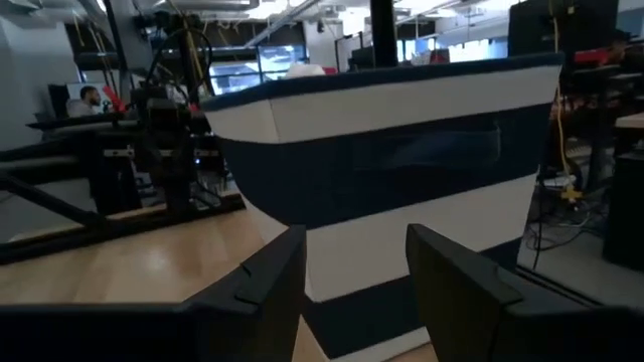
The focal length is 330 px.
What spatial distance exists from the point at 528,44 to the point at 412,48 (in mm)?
3043

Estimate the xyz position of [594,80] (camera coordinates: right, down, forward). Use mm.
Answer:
(1817, -697, 2240)

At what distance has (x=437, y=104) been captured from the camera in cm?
24.0

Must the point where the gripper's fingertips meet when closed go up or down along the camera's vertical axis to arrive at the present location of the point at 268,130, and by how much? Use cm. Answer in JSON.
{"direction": "up", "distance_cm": 5.2}

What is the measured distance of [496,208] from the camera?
0.30 meters

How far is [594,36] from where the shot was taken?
2.14 meters

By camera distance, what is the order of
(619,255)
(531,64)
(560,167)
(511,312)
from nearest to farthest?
(511,312) → (531,64) → (619,255) → (560,167)

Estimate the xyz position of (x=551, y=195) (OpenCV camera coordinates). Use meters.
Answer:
(1.714, 0.102, 2.519)

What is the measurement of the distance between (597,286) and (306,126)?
196.2 cm

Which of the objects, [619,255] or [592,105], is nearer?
[619,255]

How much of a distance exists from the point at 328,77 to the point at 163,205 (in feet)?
2.39

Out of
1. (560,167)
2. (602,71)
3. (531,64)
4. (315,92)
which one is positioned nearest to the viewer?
(315,92)

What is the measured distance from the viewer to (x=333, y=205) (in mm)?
238

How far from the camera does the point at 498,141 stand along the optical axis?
23.3cm

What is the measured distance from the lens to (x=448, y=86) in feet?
0.78

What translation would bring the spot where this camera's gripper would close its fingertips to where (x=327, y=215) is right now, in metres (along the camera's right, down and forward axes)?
(-0.012, 0.006, 0.130)

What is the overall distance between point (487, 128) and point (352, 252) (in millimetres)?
147

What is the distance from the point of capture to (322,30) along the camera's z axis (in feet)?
17.27

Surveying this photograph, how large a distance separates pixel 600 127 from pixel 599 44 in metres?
0.60

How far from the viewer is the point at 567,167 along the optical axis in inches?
98.43

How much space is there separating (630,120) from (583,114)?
79.1cm

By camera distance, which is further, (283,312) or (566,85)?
(566,85)

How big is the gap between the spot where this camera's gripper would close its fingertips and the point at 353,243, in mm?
149

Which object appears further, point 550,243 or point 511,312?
point 550,243

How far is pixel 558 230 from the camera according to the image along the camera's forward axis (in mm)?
2123

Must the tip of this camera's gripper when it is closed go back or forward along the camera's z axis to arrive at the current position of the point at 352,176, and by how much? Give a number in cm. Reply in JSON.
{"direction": "forward", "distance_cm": 12.6}

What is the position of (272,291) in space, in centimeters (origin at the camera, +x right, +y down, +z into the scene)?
(-1.1, 2.2, 6.6)
